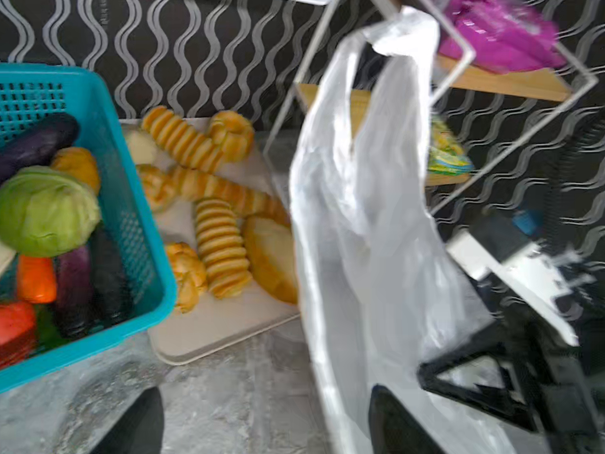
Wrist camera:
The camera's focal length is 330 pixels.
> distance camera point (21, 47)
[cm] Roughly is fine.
about 37 cm
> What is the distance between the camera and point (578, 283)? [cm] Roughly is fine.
about 25 cm
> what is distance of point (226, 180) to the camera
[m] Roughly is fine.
about 0.57 m
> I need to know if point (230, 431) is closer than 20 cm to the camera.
no
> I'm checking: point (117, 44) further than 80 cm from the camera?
no
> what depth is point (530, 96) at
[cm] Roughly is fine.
about 43 cm
